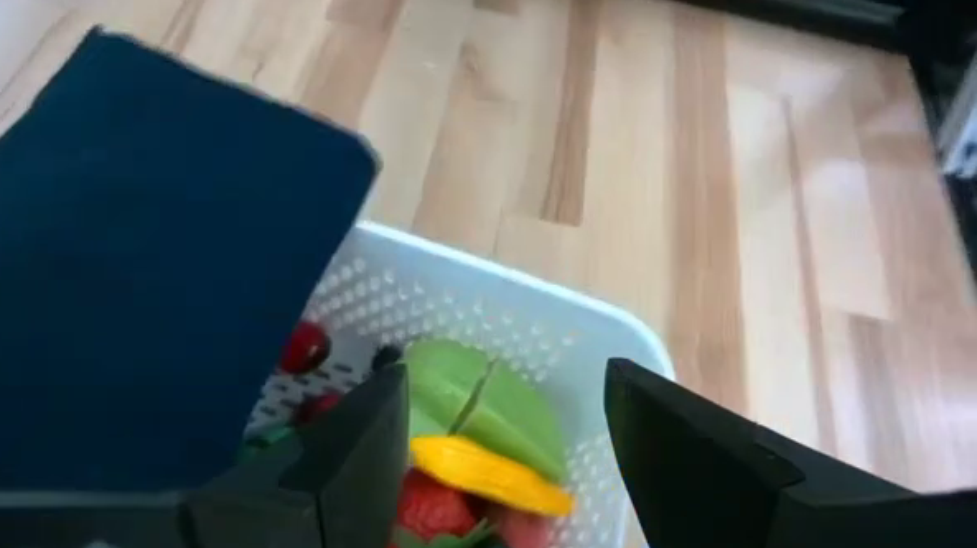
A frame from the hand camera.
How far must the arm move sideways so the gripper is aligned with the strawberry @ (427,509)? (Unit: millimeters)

left 19 mm

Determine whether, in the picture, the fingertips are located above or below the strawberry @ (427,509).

above

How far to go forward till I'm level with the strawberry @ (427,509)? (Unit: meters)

0.044 m

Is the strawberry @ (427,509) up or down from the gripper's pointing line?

down

